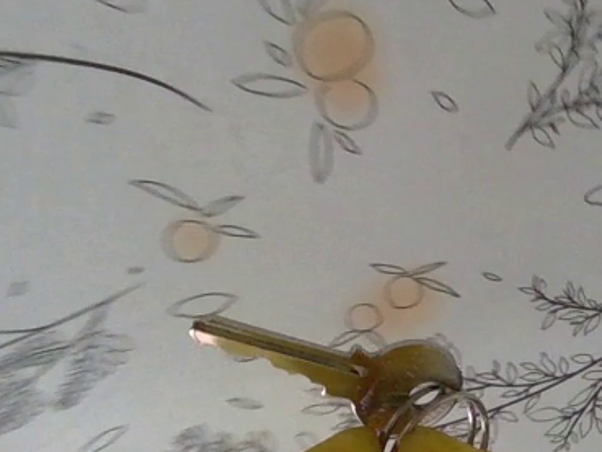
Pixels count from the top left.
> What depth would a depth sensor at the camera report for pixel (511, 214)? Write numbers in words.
one hundred fifteen millimetres
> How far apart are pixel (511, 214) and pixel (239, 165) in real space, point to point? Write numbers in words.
fifty-one millimetres
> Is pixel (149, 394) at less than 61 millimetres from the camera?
no
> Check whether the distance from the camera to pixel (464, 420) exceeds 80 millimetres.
yes
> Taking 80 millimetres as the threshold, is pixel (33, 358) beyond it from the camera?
yes
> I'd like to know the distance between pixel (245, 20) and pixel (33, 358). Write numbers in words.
seventy-two millimetres
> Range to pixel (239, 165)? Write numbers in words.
one hundred fourteen millimetres
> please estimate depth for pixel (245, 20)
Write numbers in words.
one hundred eight millimetres
